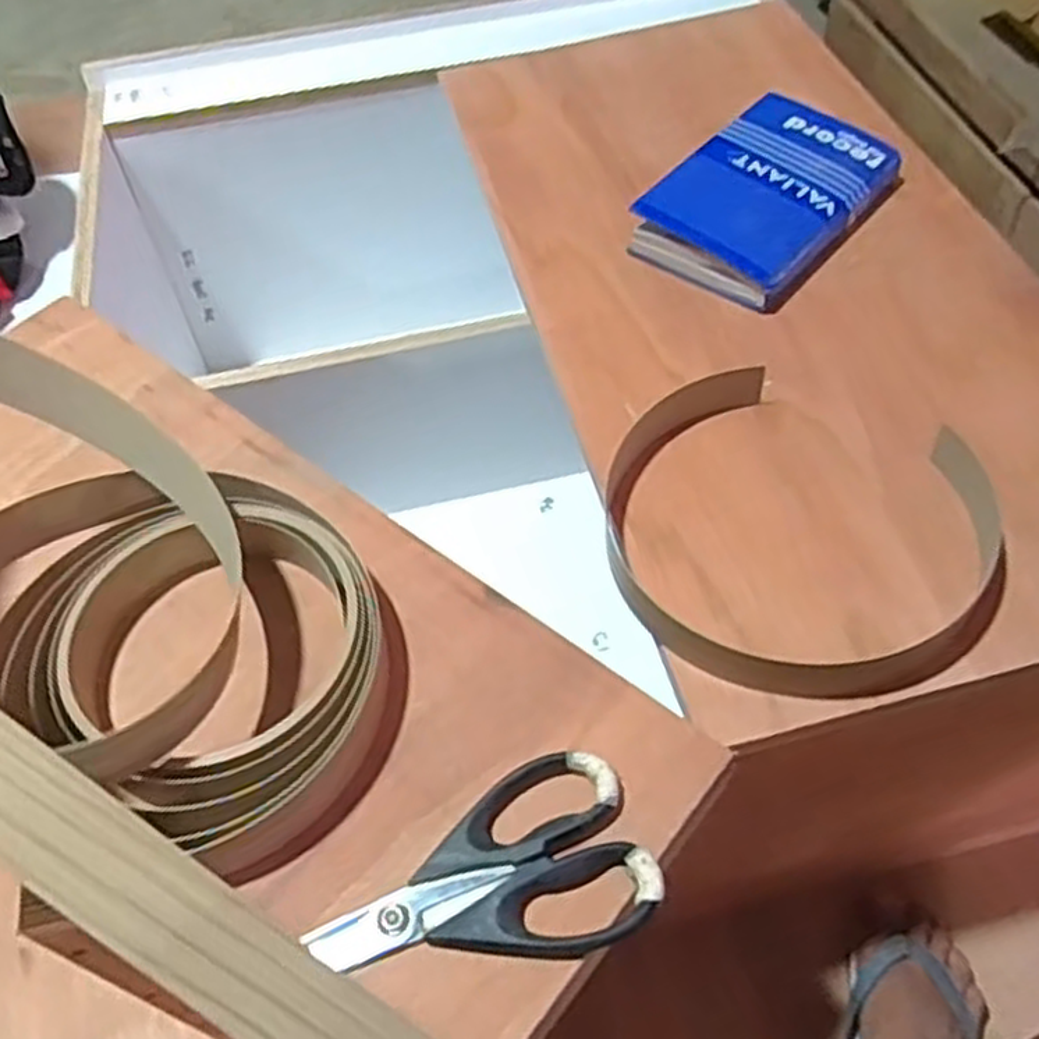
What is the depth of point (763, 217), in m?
0.794
